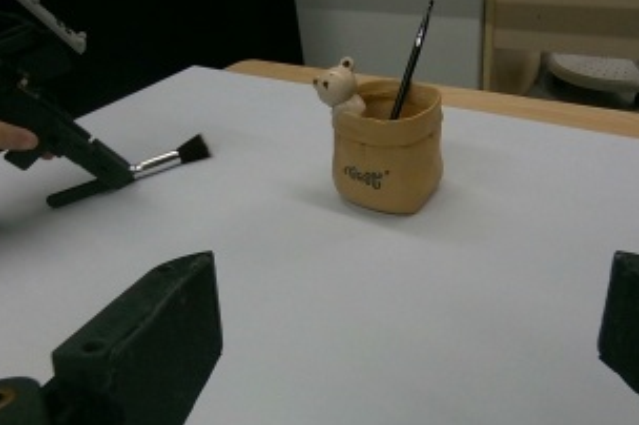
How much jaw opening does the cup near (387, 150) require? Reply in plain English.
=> I'd say 7.4 cm.
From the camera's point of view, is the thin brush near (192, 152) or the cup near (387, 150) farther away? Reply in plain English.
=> The thin brush is deeper.
